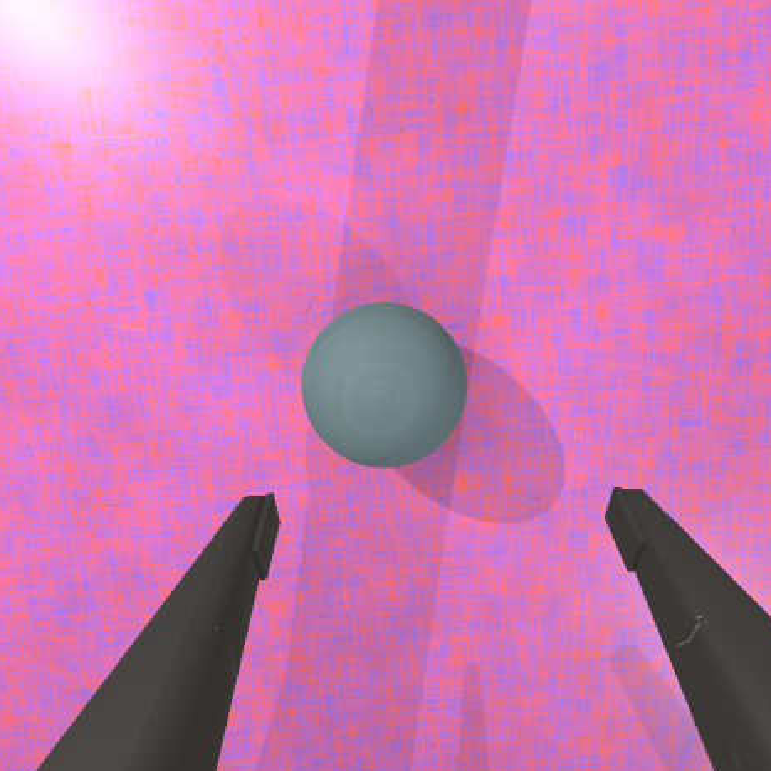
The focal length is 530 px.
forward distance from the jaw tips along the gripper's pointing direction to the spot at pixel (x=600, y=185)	15 centimetres
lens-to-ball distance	18 centimetres
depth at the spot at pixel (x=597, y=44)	22 centimetres
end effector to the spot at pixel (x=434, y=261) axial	14 centimetres
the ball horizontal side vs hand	left
